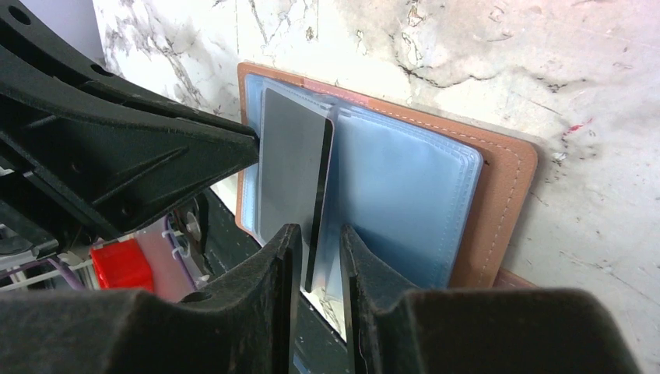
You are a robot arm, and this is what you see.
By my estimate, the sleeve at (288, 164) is one hundred sixty-two millimetres from the camera.
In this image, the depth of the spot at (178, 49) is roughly two hundred fifty-eight millimetres.
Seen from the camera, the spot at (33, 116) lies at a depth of one hundred thirty millimetres.
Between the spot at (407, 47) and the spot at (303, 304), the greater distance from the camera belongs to the spot at (303, 304).
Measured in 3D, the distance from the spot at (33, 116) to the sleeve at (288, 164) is one hundred two millimetres.
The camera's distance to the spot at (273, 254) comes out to one hundred five millimetres.
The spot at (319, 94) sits one hundred forty-five millimetres from the camera.
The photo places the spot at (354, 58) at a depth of one hundred twenty-seven millimetres.
